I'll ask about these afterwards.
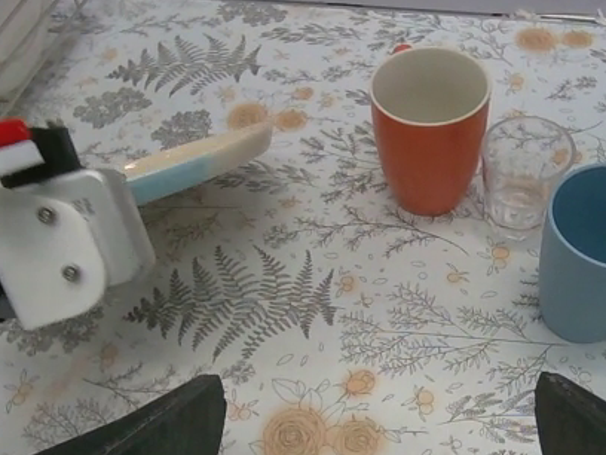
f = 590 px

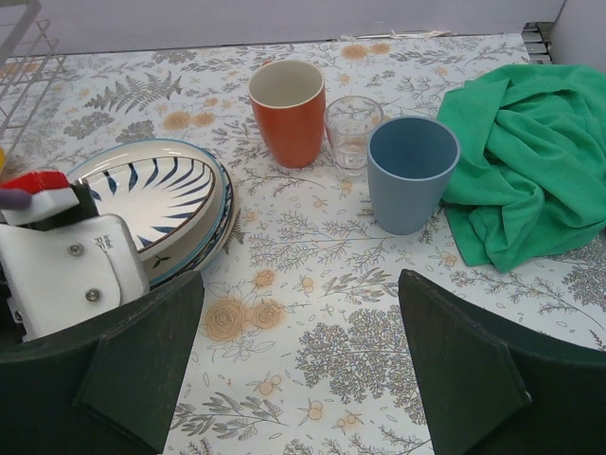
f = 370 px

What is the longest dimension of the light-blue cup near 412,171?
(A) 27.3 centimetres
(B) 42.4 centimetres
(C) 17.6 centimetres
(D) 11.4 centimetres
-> D
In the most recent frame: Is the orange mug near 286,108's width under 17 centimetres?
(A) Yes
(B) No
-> A
